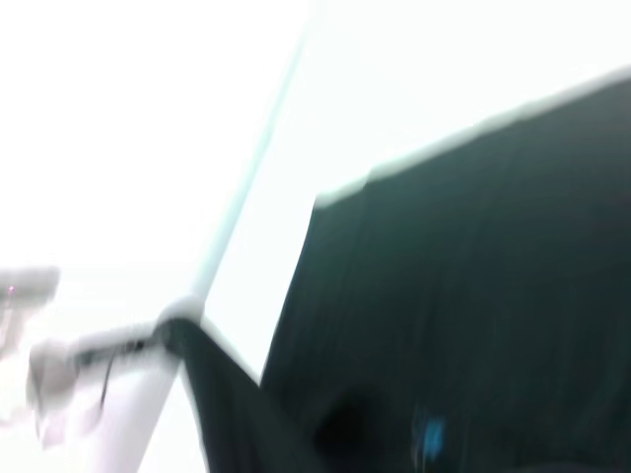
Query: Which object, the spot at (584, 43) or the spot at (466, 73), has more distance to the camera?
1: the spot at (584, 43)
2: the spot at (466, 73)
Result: 2
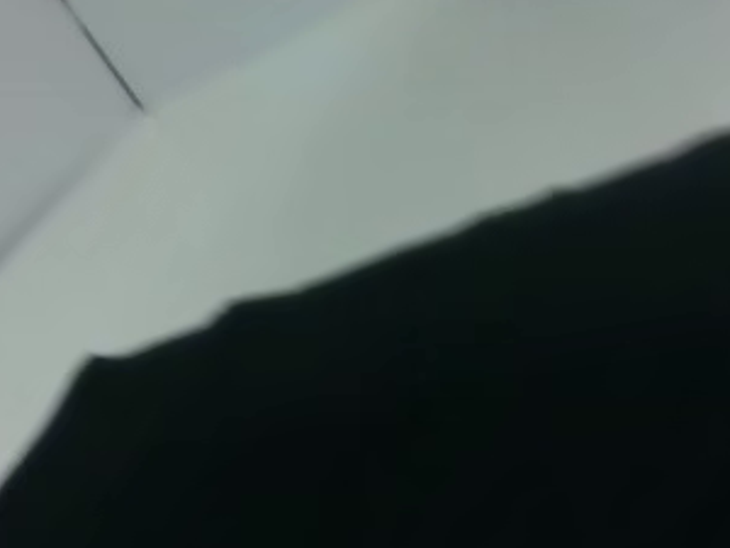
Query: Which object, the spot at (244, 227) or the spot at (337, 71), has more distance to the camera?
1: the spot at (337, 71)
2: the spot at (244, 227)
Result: 1
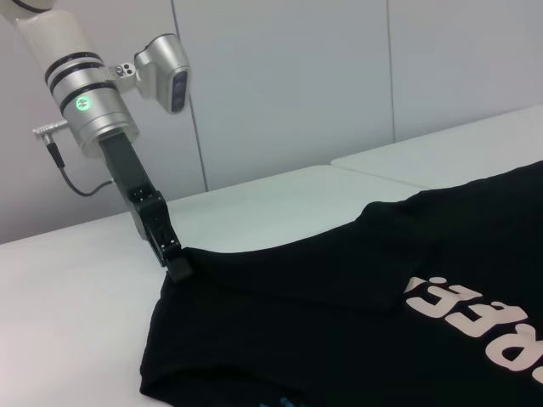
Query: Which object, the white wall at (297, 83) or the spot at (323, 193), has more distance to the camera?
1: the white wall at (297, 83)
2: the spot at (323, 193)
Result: 1
